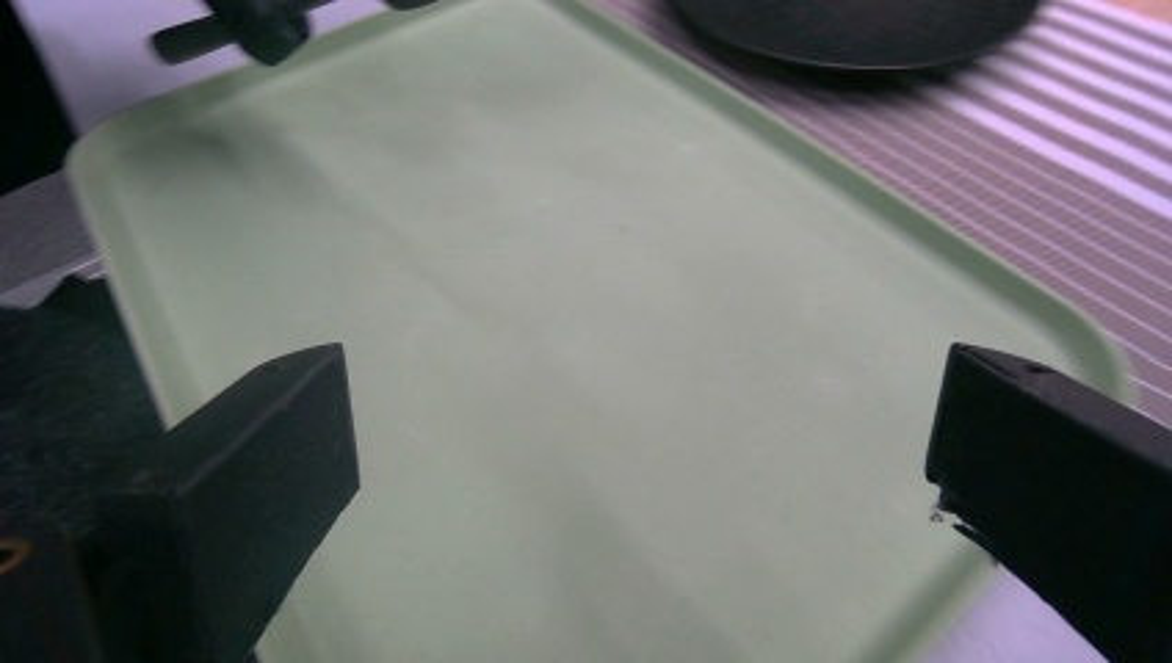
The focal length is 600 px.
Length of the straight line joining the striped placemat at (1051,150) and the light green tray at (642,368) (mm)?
About 223 millimetres, straight-line.
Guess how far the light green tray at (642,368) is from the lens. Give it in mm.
It's roughly 213 millimetres from the lens.
